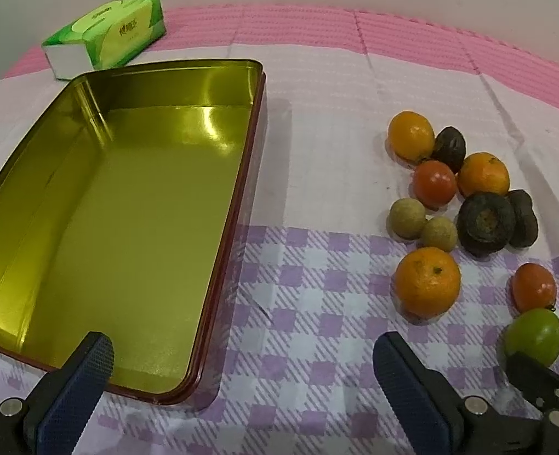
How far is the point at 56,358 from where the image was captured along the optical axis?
0.158 meters

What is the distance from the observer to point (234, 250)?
16.0 centimetres

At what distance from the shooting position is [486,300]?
181 millimetres

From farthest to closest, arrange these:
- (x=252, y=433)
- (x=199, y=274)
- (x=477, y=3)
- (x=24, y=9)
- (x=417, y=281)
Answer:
(x=24, y=9) → (x=477, y=3) → (x=199, y=274) → (x=417, y=281) → (x=252, y=433)

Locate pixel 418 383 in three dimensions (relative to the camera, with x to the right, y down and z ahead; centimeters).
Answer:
(3.9, 4.2, 8.0)

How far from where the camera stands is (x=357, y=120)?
10.67 inches

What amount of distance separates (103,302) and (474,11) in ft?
1.946

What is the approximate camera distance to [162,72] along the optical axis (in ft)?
0.811

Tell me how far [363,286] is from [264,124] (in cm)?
13.1

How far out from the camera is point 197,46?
0.360 m

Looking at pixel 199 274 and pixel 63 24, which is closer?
pixel 199 274

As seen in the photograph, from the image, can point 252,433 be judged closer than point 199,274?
Yes

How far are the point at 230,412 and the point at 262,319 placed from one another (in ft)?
0.172

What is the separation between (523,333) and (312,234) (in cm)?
14.2

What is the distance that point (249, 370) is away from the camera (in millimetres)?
161

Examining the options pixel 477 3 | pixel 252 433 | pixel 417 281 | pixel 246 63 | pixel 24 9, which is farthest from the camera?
pixel 24 9

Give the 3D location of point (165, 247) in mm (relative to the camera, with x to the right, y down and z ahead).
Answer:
(-70, 12, 201)

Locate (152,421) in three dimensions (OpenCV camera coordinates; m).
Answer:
(-0.062, 0.098, 0.143)

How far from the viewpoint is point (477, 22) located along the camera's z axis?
38.9 cm

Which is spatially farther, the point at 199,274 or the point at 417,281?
the point at 199,274

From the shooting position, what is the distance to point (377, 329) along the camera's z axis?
0.568 ft

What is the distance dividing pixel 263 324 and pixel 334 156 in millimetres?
136

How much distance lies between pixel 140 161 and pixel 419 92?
10.63 inches
